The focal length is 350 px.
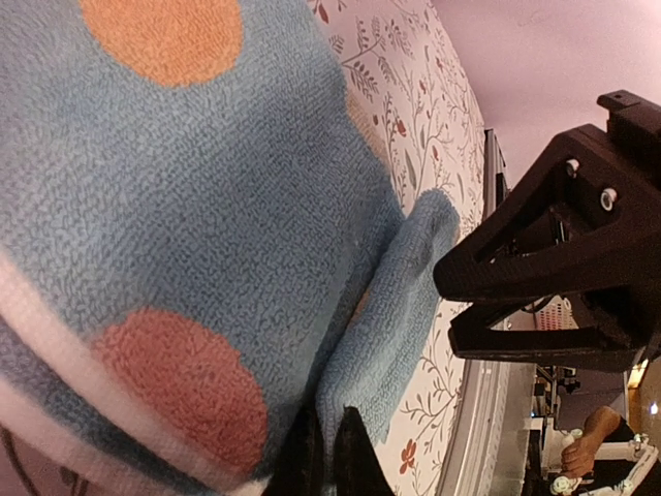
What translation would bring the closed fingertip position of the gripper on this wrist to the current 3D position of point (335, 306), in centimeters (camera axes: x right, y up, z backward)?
(0.2, 3.4, -0.3)

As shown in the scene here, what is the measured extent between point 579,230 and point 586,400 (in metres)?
3.485

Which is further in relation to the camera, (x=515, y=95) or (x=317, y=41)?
(x=515, y=95)

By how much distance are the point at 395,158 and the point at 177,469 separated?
16.7 centimetres

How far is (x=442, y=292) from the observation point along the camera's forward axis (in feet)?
0.347

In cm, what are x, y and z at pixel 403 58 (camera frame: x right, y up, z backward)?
(5.5, 13.3, -22.6)

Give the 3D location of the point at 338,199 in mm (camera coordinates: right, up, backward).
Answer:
(3, 13, -103)

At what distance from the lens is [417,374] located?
0.167 m

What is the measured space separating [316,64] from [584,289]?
0.108 meters

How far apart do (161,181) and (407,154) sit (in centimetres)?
15.9

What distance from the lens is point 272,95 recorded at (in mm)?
89

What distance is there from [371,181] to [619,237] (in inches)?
3.20

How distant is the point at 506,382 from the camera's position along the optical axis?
13.67 inches

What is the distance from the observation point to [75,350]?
0.150 ft

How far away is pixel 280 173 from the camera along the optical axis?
8.7 cm

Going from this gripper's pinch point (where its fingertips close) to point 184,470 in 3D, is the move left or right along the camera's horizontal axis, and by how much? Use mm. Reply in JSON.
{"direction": "left", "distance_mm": 30}

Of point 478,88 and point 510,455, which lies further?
point 478,88

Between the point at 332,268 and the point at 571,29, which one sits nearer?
the point at 332,268

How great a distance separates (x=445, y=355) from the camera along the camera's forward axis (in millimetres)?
203

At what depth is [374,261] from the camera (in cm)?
11.5

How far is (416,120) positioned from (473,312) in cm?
14.0

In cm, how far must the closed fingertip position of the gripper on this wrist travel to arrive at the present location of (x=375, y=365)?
2.2

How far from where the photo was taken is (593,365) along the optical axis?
106 millimetres

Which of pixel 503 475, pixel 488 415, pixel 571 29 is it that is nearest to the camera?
pixel 488 415

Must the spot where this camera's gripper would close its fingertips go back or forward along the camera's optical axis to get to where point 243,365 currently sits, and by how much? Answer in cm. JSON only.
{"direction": "back", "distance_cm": 2.3}

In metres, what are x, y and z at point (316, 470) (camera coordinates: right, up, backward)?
(-0.002, -0.050, -0.066)

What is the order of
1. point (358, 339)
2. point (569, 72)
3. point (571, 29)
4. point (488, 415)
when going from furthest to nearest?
point (569, 72) → point (571, 29) → point (488, 415) → point (358, 339)
